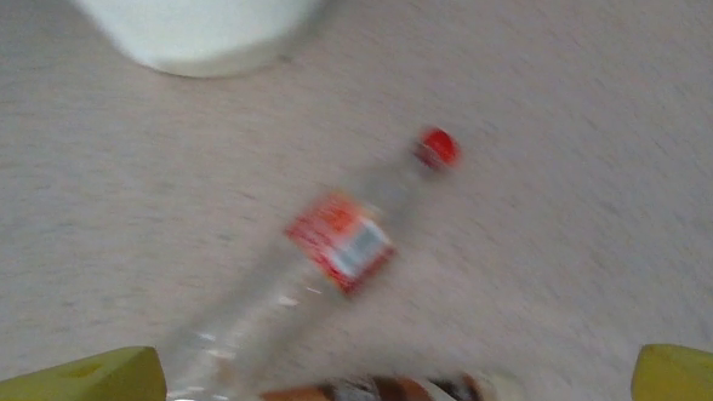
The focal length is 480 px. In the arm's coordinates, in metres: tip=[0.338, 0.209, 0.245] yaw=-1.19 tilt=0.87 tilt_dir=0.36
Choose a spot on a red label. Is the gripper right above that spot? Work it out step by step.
Red label: pixel (341, 241)
Going straight down, the gripper lands at: (389, 389)
Gap right in the image ≈ -0.028 m
Gap up in the image ≈ 0.080 m
Image right, in the arm's axes = (cos(yaw), sin(yaw)) = (cos(-1.19), sin(-1.19)) = (0.372, -0.928)
Image up, in the arm's axes = (-sin(yaw), cos(yaw)) = (0.928, 0.372)
Move = gap right × image right + gap up × image up = -0.028 × (0.372, -0.928) + 0.080 × (0.928, 0.372) = (0.064, 0.056) m
New position = tip + move = (0.338, 0.209) + (0.064, 0.056) = (0.402, 0.265) m
Length of the move = √(0.064² + 0.056²) = 0.085 m
Lined up (within 0.02 m)? 0.085 ≥ 0.02, so no
